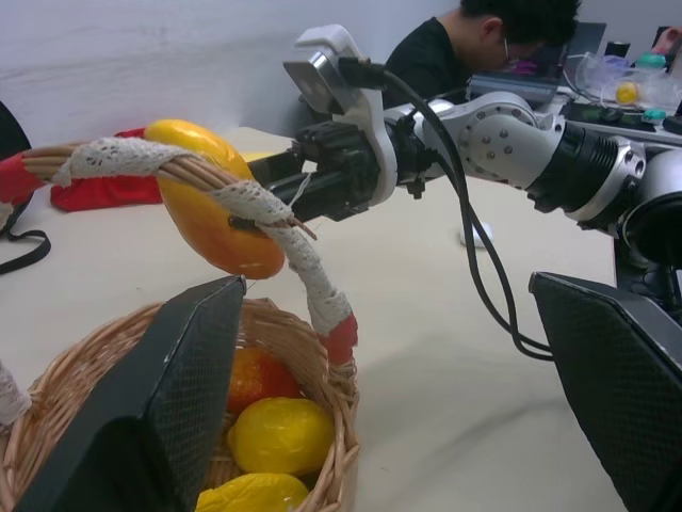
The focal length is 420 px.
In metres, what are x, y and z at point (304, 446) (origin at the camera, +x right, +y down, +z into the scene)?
(-0.020, 0.113, 0.252)

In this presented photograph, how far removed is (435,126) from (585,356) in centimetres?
20.6

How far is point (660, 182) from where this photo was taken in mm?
268

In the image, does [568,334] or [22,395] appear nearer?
[568,334]

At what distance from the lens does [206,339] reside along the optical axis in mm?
75

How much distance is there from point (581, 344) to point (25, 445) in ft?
0.92

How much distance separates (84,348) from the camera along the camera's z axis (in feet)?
0.88

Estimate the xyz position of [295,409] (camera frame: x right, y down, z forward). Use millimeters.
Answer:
(-27, 96, 270)

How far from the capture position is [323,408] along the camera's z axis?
0.926ft

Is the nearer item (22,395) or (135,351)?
(135,351)

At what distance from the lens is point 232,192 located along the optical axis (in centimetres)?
16.5

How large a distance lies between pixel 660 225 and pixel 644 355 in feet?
0.84

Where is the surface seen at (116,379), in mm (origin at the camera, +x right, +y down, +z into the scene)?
(-32, 17, 61)

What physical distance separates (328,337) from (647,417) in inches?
6.13

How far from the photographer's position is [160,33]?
804mm

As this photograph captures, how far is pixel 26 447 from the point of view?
231 mm

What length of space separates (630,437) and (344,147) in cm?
21.8

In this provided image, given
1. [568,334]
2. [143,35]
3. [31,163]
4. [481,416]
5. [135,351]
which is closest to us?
[135,351]

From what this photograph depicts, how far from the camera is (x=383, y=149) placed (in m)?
0.27

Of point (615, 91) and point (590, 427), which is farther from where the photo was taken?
point (615, 91)

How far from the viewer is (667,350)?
0.06 m

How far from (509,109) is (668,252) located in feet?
0.46

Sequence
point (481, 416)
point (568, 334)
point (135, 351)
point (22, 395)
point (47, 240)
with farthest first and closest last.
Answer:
point (47, 240) > point (481, 416) > point (22, 395) > point (568, 334) > point (135, 351)
